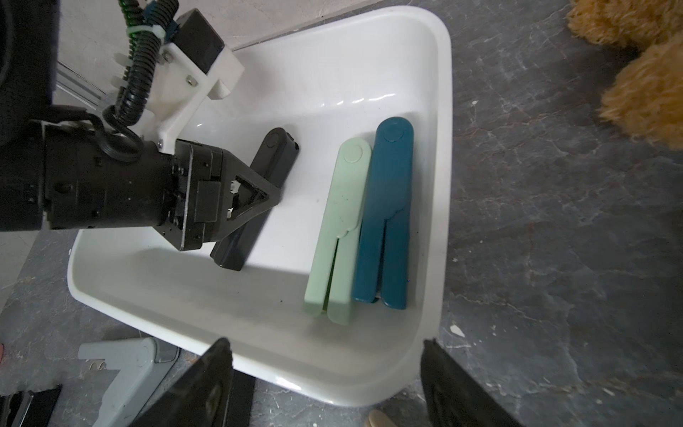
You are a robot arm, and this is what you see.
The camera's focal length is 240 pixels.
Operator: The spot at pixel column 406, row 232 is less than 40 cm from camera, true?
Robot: yes
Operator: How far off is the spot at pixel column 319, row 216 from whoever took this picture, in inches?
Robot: 9.0 in, roughly.
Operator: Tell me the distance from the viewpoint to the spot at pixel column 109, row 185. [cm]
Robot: About 13.2 cm.
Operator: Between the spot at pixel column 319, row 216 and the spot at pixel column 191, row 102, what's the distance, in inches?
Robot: Approximately 5.1 in.
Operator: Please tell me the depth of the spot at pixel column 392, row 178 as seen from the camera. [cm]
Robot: I'd estimate 18.5 cm.
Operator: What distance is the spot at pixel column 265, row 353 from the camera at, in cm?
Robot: I'd estimate 14.7 cm.
